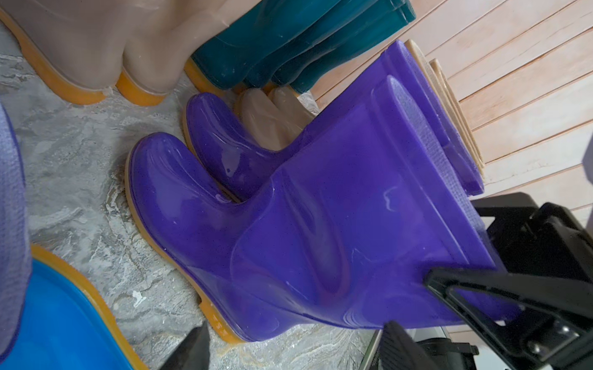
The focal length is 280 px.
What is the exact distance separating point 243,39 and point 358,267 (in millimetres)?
300

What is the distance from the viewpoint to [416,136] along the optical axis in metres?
0.146

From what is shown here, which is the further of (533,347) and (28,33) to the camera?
(28,33)

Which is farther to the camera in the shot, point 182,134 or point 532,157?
point 532,157

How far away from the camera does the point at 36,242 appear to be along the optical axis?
9.15 inches

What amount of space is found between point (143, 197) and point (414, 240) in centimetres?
23.2

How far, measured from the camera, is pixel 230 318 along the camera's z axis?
27.9cm

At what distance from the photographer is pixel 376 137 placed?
0.505 feet

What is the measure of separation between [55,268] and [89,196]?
4.27 inches

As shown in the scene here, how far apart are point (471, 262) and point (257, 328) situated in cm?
19.5

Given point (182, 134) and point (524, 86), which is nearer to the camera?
point (182, 134)

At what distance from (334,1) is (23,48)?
0.315 m

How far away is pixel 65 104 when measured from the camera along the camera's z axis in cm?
28.2

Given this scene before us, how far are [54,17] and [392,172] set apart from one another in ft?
0.970

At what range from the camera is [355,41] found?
45.8 centimetres

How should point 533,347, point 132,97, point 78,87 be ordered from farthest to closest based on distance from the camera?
point 132,97
point 78,87
point 533,347

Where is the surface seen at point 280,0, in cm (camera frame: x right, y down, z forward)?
(-1.8, -20.0, 32.0)

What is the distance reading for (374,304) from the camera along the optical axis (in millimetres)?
187

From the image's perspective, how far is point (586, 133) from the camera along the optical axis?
1.703 feet

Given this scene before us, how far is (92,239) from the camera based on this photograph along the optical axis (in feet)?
0.853

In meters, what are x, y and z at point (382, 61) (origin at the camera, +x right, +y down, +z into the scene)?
(0.075, -0.101, 0.242)

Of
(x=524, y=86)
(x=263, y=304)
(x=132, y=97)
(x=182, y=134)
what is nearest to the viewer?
(x=263, y=304)

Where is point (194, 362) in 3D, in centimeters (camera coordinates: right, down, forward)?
(-2.8, 4.5, 7.9)
